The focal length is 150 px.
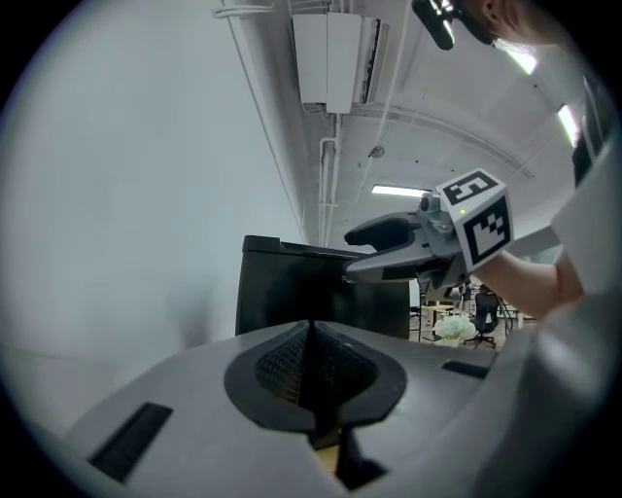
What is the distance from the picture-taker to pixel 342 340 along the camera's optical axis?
7.8cm

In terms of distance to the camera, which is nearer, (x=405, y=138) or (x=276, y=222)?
(x=276, y=222)

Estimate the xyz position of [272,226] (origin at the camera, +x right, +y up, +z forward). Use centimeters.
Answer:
(-29.7, 19.1, 115.3)

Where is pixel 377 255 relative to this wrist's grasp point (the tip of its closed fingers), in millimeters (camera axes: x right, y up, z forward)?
(72, 47, 53)

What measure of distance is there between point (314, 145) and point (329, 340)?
266.6 cm

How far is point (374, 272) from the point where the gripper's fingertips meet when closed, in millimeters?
90

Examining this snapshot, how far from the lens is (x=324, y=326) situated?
0.10 m

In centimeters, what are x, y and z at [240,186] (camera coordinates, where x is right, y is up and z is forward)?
(-34.0, 31.4, 65.1)

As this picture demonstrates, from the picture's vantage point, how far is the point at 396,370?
0.156 feet

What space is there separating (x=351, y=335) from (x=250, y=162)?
0.91 m

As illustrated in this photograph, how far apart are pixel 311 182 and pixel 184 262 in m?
2.86

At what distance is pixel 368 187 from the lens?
2.96m

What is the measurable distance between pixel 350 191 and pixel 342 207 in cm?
57.4

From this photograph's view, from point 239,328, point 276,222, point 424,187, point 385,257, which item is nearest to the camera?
point 385,257

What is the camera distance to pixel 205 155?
394 millimetres

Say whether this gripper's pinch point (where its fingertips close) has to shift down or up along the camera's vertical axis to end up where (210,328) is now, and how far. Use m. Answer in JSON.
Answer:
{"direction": "down", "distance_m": 0.231}

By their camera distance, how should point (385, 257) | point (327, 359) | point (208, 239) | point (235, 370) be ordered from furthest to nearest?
point (208, 239) → point (385, 257) → point (327, 359) → point (235, 370)

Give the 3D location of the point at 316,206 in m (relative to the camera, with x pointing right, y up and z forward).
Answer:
(0.159, 0.981, 3.244)

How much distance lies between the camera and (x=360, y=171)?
2.70 meters

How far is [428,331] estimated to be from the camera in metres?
2.52

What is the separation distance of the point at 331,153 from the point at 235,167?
1.53m

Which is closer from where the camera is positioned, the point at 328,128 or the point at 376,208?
the point at 328,128

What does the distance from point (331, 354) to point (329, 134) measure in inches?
78.87

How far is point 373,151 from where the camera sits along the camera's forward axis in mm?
1564

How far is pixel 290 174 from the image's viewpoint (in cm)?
169.3

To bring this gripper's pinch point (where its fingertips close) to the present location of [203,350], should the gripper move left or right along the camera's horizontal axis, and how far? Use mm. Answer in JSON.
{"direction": "left", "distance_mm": 62}
